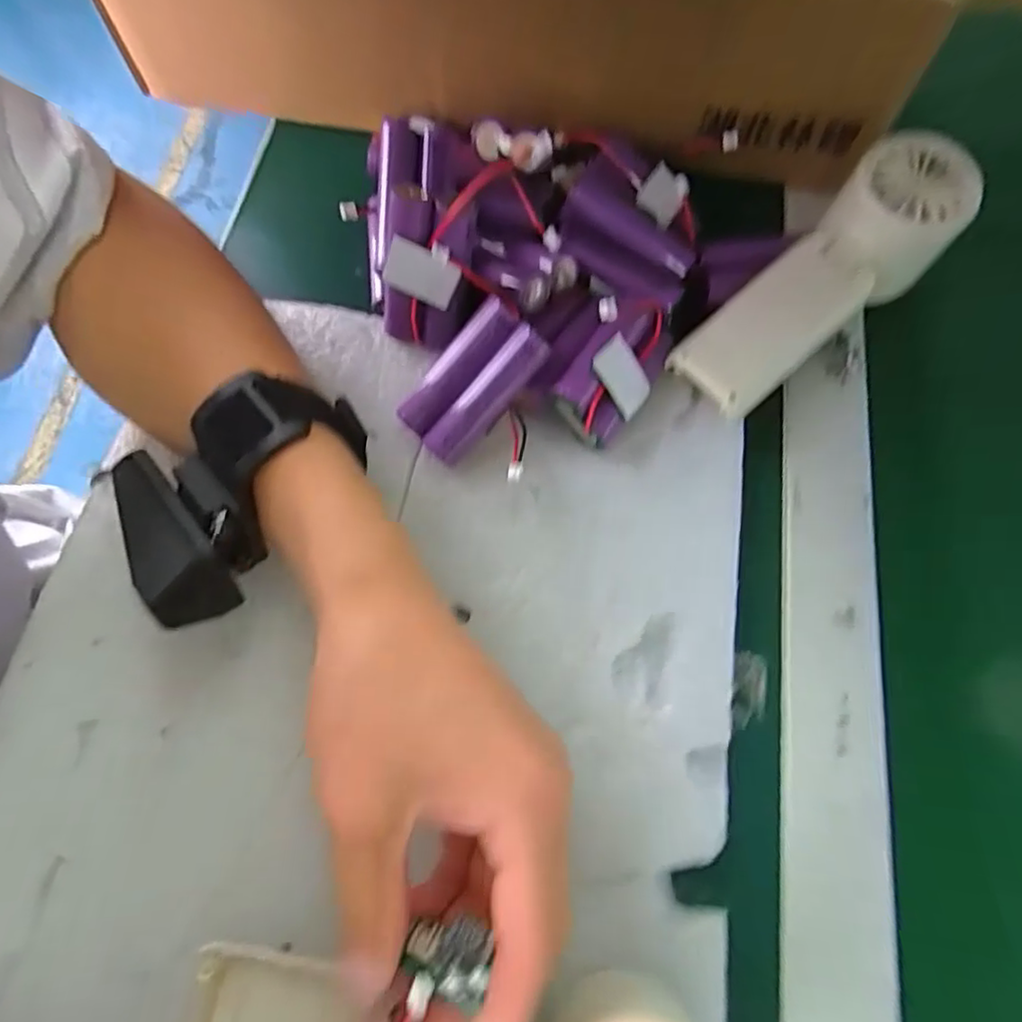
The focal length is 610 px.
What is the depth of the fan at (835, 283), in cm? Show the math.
Edges: (961, 145), (711, 400)
Physical size ≈ 16.9 cm
Apparent size = sqrt((961 - 711)^2 + (400 - 145)^2) = 357 px
Distance = focal length * physical size / apparent size = 610 * 16.9 / 357 = 28.9 cm
